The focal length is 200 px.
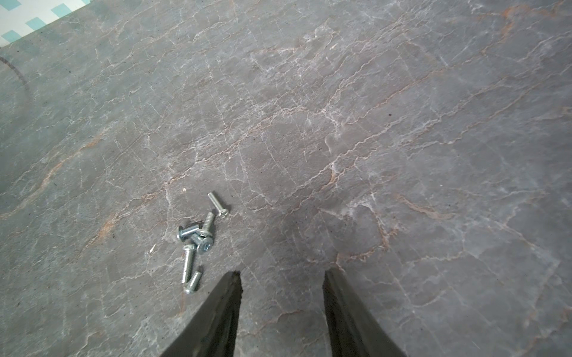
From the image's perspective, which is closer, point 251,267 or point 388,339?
point 388,339

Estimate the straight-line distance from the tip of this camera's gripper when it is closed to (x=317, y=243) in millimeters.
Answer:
42

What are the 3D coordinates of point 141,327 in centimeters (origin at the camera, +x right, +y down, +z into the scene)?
(-9.7, 10.0, 13.8)

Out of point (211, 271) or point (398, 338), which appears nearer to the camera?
point (398, 338)

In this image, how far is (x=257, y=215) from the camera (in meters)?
0.14

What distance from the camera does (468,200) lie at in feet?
0.39

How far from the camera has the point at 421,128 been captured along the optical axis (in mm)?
139

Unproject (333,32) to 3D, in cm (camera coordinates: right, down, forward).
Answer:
(4.8, -12.3, 18.7)

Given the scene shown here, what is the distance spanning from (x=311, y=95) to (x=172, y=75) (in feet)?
0.53

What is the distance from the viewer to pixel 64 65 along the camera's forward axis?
28.9 centimetres

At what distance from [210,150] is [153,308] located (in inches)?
4.59

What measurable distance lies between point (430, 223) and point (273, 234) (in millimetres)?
97

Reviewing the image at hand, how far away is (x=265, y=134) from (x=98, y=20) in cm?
36.3

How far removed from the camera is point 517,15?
0.15m

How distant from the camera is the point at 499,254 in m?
0.11

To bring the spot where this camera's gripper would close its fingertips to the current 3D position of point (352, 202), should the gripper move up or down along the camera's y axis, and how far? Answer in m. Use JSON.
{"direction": "up", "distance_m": 0.032}

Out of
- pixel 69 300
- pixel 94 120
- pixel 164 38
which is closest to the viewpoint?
pixel 69 300

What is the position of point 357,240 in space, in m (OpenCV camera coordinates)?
(0.048, 0.039, 0.125)

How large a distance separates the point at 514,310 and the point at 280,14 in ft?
0.90

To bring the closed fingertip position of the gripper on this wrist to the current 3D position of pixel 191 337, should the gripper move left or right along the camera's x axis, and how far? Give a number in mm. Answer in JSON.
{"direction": "left", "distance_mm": 29}

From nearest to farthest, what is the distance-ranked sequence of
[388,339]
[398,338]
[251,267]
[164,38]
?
[388,339] < [398,338] < [251,267] < [164,38]

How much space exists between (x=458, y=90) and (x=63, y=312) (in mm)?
335

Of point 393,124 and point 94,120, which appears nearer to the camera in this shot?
point 393,124

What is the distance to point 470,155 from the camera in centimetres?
12.6

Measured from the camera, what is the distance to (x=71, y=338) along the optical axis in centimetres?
14.7

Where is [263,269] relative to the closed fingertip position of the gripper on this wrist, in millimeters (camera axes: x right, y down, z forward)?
(-12, 9, 37)

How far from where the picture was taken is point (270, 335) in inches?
4.68
